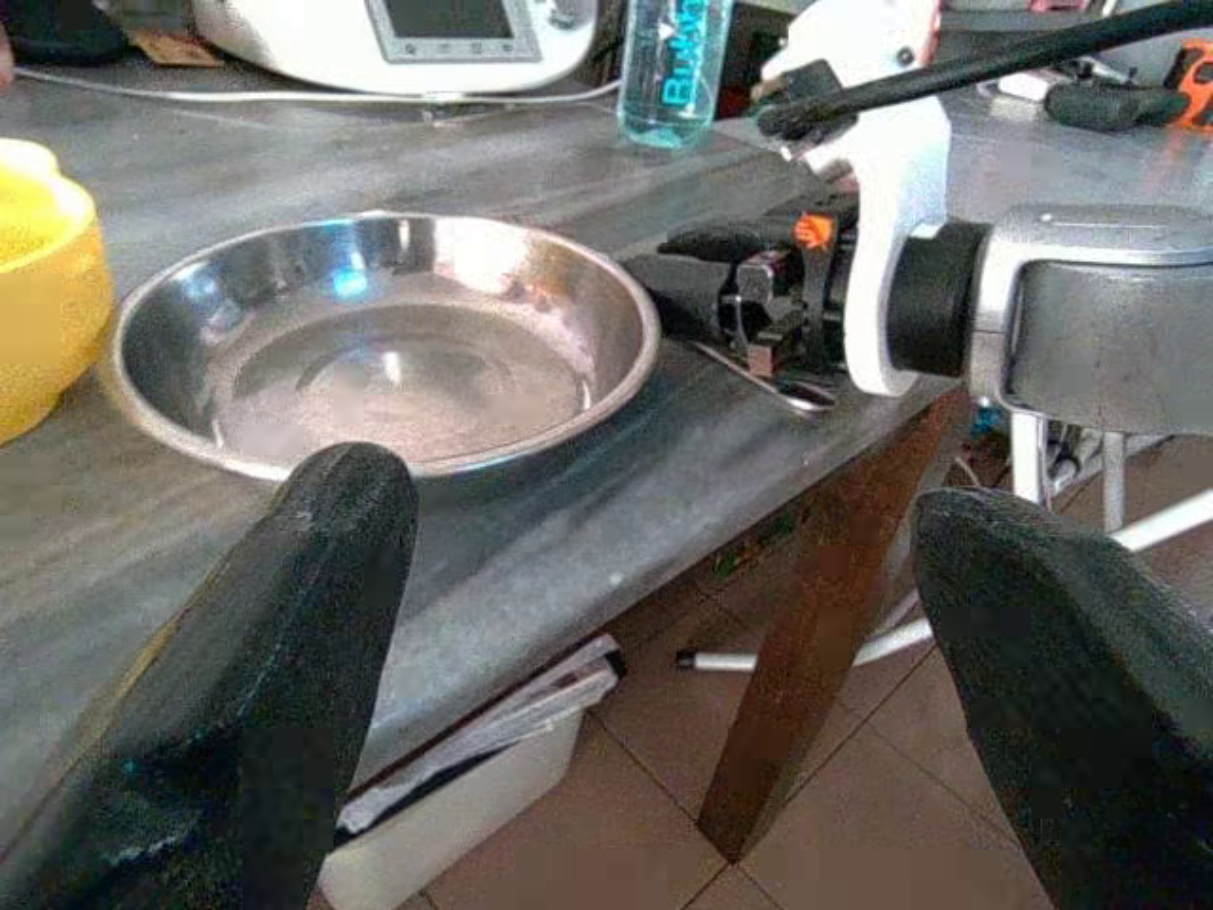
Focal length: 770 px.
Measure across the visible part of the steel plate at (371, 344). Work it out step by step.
True span ≈ 15.4 cm
Opposite edges: (110, 351), (657, 338)
Span in the image = sqrt((657 - 110)^2 + (351 - 338)^2) = 547 px
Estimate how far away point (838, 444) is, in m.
0.263
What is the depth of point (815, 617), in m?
0.610
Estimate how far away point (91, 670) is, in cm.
16.5
